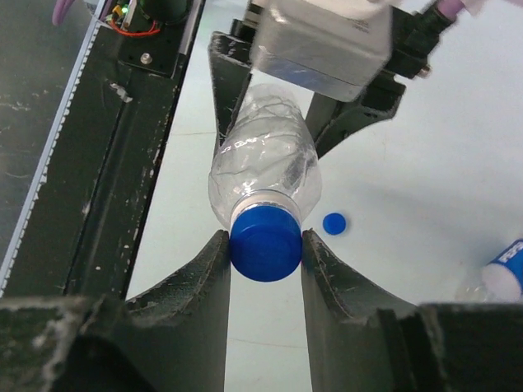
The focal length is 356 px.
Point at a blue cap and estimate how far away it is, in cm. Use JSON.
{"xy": [265, 242], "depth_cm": 14.1}
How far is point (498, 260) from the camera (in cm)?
50.2
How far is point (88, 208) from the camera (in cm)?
41.8
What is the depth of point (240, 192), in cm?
16.9
